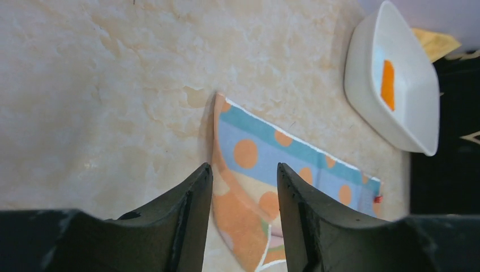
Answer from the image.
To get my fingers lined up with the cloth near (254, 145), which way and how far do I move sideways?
0.6 in right.

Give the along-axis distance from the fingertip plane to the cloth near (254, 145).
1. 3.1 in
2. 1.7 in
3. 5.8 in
3.

